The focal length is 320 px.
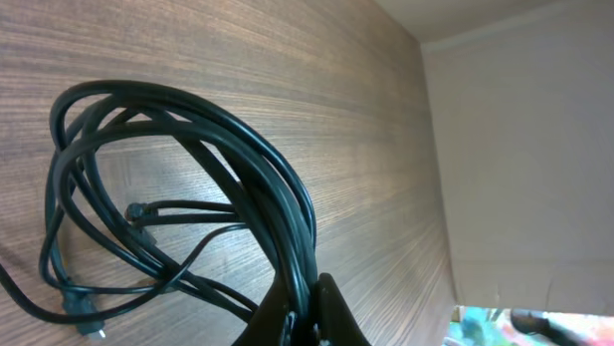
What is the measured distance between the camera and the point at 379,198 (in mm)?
537

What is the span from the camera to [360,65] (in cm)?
53.8

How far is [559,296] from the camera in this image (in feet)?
2.644

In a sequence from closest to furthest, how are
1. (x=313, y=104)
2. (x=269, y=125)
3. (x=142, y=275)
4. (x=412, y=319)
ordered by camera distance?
(x=142, y=275) → (x=269, y=125) → (x=313, y=104) → (x=412, y=319)

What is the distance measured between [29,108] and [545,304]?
1074 millimetres

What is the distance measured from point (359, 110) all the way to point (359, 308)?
0.294m

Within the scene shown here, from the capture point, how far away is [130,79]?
0.696ft

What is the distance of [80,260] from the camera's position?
0.176 m

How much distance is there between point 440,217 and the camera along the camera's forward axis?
0.875 m

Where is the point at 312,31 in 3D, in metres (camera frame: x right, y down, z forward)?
(0.008, -0.183, 0.418)

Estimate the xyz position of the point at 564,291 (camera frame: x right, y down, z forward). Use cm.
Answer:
(64.6, 29.7, 79.8)

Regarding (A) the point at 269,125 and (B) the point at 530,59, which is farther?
(B) the point at 530,59

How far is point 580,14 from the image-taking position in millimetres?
744

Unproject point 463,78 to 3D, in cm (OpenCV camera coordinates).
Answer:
(42.8, -25.9, 88.0)

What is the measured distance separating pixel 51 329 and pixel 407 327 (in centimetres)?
55.7

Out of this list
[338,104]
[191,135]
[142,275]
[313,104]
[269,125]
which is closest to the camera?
[191,135]

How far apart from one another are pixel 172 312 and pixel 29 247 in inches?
3.70

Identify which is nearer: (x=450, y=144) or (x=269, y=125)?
(x=269, y=125)

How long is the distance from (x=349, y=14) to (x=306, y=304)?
0.540 meters

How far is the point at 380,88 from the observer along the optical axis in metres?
0.604

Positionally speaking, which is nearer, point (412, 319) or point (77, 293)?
point (77, 293)

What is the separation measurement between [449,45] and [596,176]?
48.1 cm

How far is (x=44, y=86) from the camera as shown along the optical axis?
0.172 m
